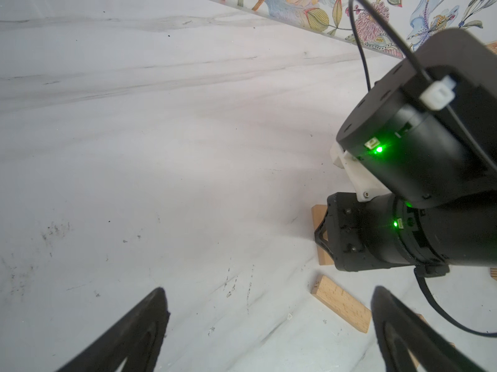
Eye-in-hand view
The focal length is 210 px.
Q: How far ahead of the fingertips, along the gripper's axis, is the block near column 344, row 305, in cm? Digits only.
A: 10.1
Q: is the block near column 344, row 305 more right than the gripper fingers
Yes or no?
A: Yes
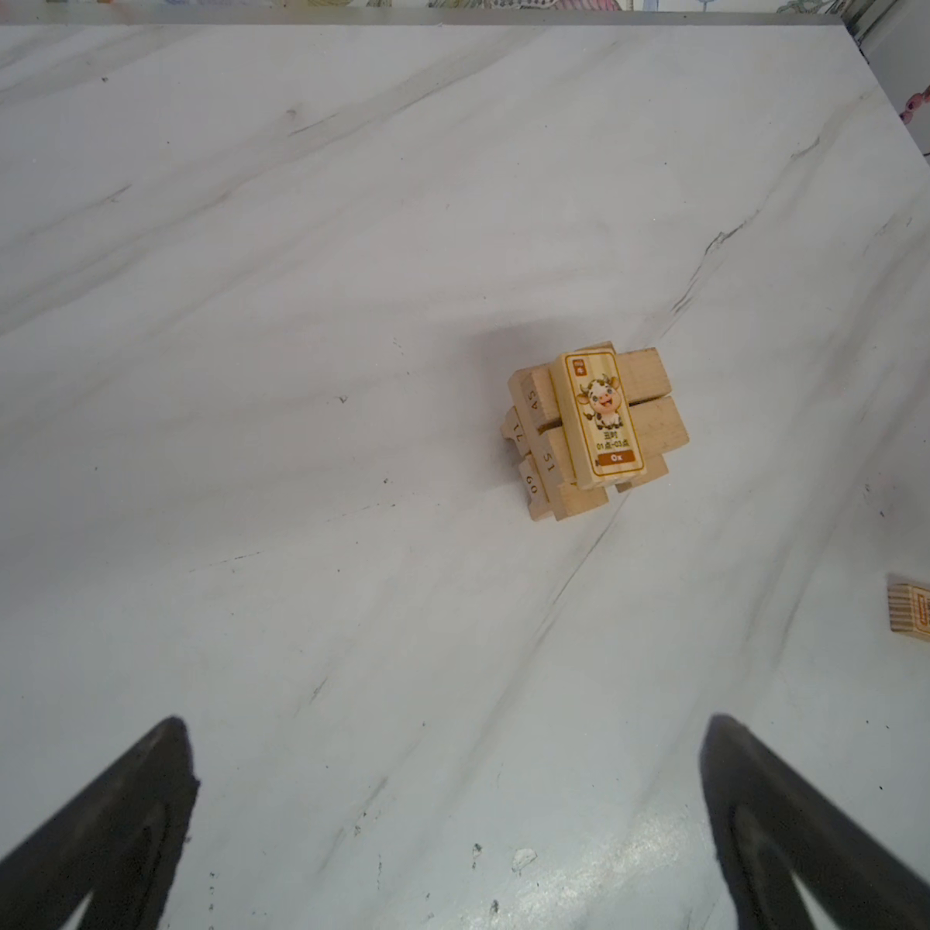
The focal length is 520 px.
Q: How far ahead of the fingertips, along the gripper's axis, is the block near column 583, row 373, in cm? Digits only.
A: 17.4
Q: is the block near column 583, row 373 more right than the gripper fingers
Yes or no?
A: Yes
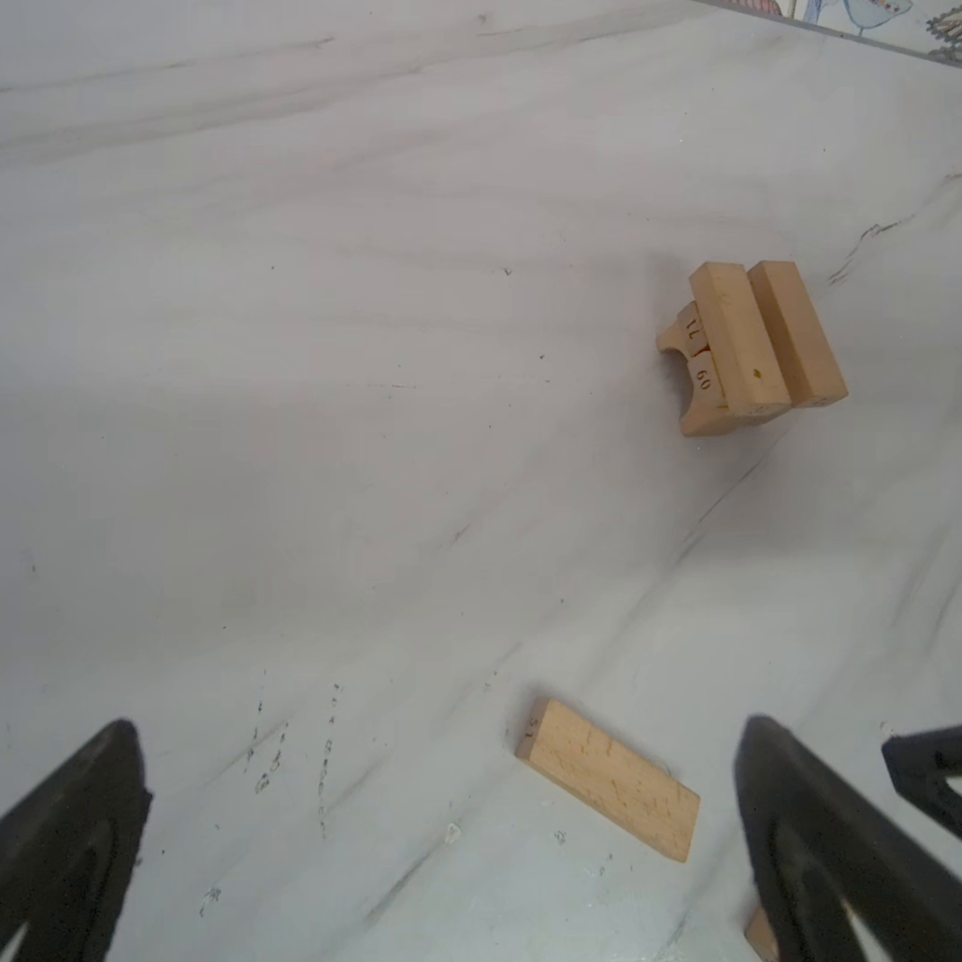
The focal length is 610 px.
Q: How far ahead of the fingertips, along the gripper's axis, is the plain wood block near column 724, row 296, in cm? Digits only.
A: 23.4
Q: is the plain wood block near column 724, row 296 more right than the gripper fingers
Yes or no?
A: Yes
